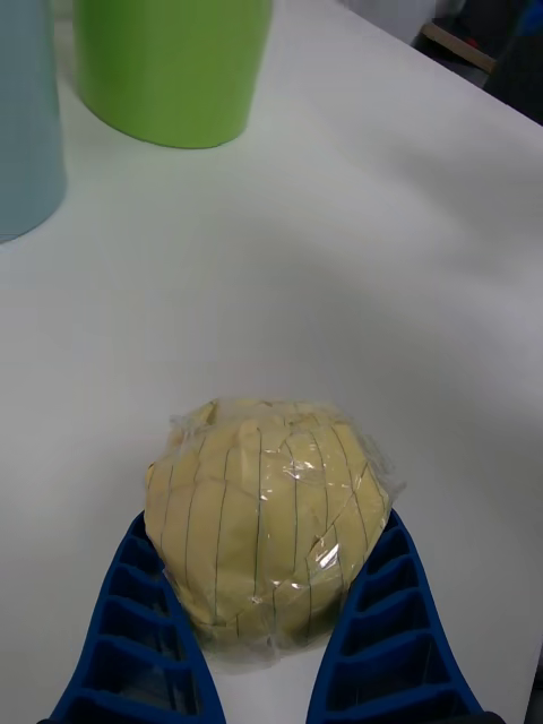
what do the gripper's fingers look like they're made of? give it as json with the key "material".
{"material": "plastic"}
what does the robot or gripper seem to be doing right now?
grasping a wrapped-up ball
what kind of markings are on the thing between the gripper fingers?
it has thin dark parallel lines running across it.
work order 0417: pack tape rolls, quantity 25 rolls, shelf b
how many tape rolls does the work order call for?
25 rolls
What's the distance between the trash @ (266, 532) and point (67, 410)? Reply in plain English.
My estimate is 0.170 m.
